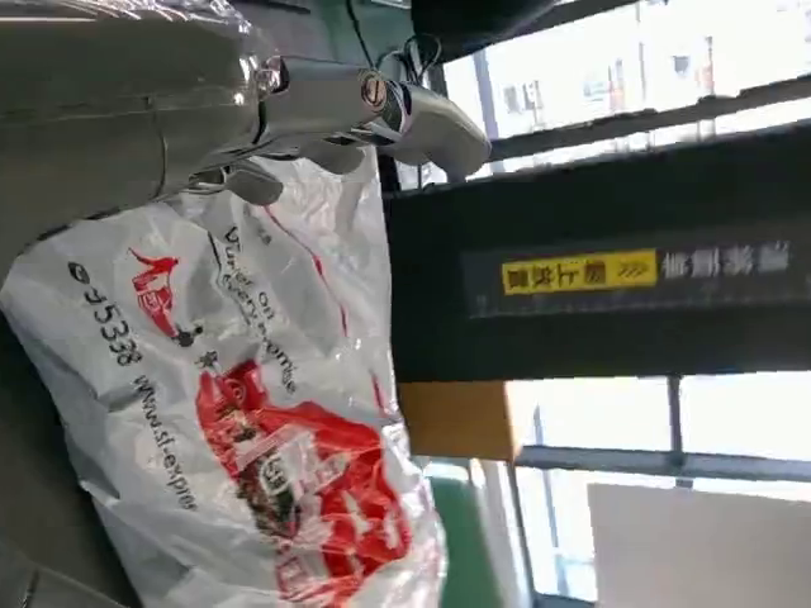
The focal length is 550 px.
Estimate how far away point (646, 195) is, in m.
0.284
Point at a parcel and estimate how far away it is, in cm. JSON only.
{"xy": [246, 418], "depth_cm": 18.0}
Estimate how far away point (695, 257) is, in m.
0.282
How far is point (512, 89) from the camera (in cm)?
228.3
